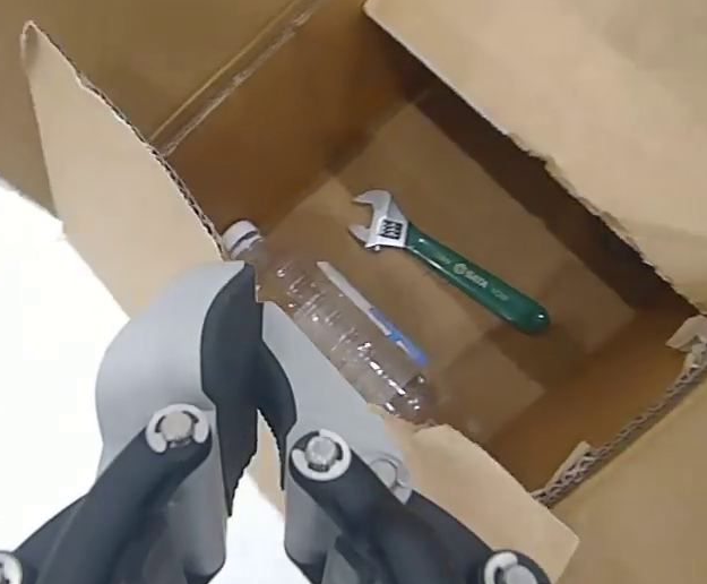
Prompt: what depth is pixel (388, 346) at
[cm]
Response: 37.2 centimetres

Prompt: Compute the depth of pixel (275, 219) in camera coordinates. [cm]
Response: 41.1 centimetres

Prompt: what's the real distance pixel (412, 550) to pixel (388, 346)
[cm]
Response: 29.9 centimetres

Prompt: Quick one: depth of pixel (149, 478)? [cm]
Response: 7.3 centimetres

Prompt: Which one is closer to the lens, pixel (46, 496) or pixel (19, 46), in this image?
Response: Pixel (19, 46)

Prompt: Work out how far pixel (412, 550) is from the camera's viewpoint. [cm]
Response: 7.3 centimetres

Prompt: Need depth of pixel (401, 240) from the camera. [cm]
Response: 40.0 centimetres

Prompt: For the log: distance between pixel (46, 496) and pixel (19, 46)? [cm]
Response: 34.5 centimetres

